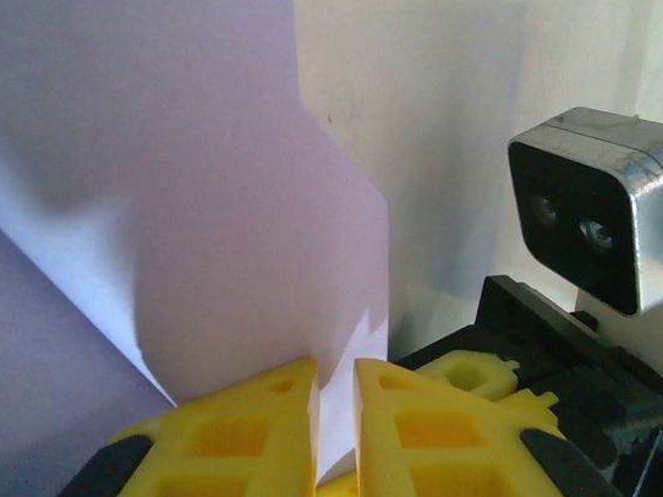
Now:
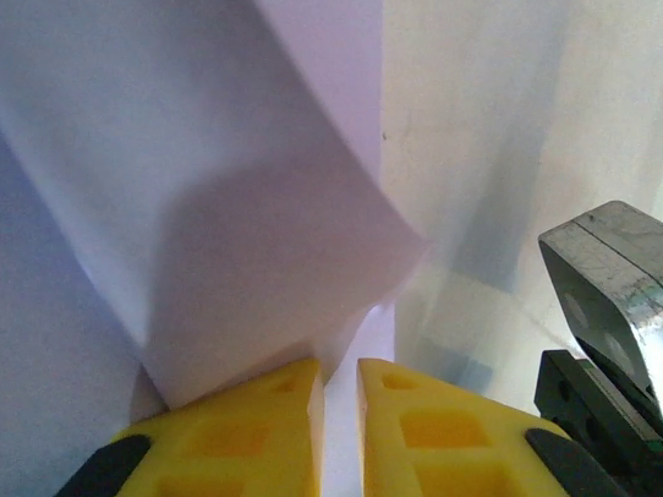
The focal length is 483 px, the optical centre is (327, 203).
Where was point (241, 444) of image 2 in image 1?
on the gripper
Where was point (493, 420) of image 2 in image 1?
on the gripper
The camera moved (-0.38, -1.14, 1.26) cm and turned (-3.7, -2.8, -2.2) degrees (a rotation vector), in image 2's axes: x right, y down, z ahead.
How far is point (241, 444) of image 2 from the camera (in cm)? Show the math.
Match in image 1: it moves with the camera, so can't triangulate
Estimated depth ≈ 6.4 cm
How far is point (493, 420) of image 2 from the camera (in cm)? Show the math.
Match in image 1: it moves with the camera, so can't triangulate
Estimated depth ≈ 6.6 cm
